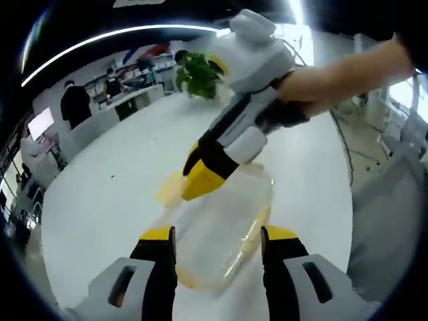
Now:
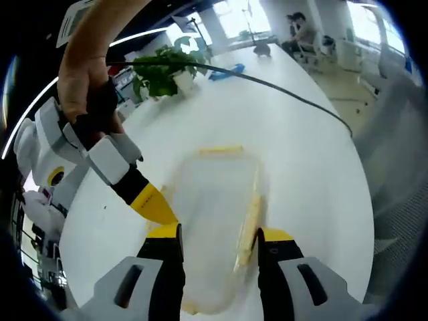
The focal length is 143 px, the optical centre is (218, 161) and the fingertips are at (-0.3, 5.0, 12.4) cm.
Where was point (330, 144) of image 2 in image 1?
[333, 187]
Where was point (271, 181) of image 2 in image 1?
[273, 205]
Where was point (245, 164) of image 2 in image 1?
[260, 182]
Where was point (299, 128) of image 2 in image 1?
[312, 166]
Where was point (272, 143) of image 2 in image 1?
[287, 171]
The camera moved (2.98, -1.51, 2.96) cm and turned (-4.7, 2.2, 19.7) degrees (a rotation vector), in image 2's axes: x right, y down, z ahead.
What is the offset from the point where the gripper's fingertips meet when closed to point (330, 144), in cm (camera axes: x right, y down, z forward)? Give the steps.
Match in image 1: (333, 187)
Lens distortion: too large to triangulate
Estimated depth ≈ 18.9 cm
Right of the camera ≈ 19.6 cm
Down from the camera ≈ -3.0 cm
From the fingertips = (right, down, depth) − fingertips = (19.6, -3.0, 18.9) − (-0.3, 5.0, 12.4) = (19.9, -8.0, 6.5) cm
Is that point where the fingertips would close? no
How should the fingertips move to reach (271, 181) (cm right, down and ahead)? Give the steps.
Match in image 1: (273, 205)
Lens distortion: too large to triangulate
Estimated depth ≈ 19.8 cm
Right of the camera ≈ 7.8 cm
Down from the camera ≈ 2.9 cm
From the fingertips = (right, down, depth) − fingertips = (7.8, 2.9, 19.8) − (-0.3, 5.0, 12.4) = (8.1, -2.1, 7.4) cm
Is that point where the fingertips would close? no
